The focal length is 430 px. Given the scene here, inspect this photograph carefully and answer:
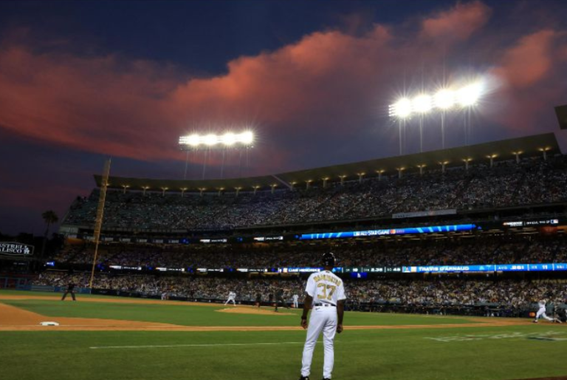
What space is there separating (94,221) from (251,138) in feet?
108

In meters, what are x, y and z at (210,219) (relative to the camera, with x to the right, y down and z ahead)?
(-12.73, 5.23, 76.06)

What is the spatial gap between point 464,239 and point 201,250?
4317 cm

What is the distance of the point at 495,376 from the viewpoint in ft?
25.8

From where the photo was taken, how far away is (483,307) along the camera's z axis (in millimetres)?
38938

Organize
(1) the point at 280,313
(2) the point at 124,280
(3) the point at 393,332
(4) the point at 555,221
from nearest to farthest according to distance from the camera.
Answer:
(3) the point at 393,332, (1) the point at 280,313, (4) the point at 555,221, (2) the point at 124,280

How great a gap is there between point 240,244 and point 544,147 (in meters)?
45.0

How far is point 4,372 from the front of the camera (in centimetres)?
676

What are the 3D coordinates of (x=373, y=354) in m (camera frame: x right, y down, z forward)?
(2.22, 4.04, 10.68)

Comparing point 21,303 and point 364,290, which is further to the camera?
point 364,290

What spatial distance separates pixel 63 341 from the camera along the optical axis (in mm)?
10852

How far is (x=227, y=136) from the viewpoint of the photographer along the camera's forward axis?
7256 cm

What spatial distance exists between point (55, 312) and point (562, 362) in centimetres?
2278

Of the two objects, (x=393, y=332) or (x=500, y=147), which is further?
(x=500, y=147)

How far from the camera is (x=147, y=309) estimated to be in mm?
31453

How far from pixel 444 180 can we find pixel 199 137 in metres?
39.9

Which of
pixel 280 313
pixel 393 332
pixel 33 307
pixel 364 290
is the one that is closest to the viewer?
pixel 393 332

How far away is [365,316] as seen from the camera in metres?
33.5

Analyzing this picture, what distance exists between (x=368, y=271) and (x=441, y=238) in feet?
33.4

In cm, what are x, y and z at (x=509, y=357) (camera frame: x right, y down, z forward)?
(540, 401, 1041)

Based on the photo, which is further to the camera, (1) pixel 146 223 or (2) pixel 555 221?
(1) pixel 146 223

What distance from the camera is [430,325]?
2370cm

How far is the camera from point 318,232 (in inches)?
2343
